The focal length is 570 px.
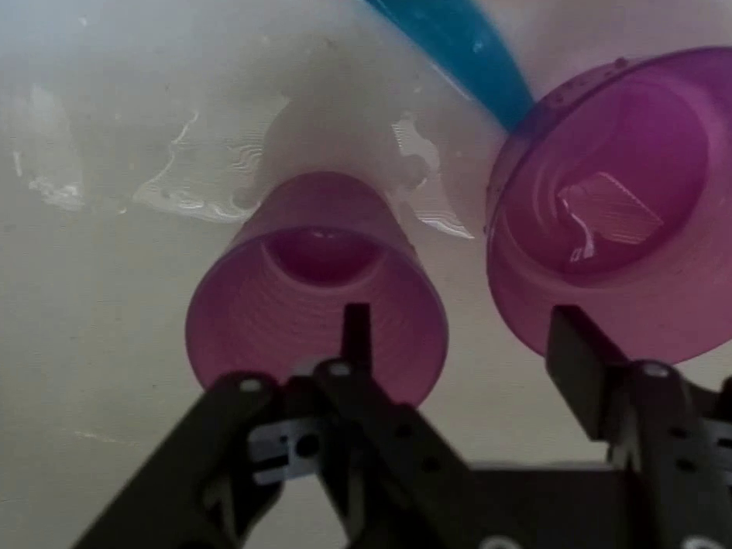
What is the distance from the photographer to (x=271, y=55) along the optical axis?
20.6cm

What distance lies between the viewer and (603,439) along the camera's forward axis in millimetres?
137

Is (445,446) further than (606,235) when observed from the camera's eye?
No

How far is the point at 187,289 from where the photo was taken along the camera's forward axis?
0.832 feet

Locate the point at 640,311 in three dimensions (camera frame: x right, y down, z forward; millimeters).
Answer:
(112, 15, 235)

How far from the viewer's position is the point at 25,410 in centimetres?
28.4

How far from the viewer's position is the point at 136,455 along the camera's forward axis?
0.303 meters

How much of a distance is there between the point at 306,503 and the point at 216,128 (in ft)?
0.704

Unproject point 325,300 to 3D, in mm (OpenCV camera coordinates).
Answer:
(-18, 11, 246)

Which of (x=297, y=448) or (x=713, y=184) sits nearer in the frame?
(x=297, y=448)

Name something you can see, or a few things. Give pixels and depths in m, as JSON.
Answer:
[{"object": "cup", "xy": [313, 305], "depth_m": 0.240}, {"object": "bowl", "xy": [668, 205], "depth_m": 0.240}]

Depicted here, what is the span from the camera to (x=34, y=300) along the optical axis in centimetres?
25.3

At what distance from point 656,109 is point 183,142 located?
0.599 feet

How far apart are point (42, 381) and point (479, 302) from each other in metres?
0.215

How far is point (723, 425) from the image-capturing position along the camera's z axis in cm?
11.4

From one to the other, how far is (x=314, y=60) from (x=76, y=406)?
0.208 meters

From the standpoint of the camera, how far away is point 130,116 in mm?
215

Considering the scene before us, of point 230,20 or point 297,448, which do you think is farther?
point 230,20
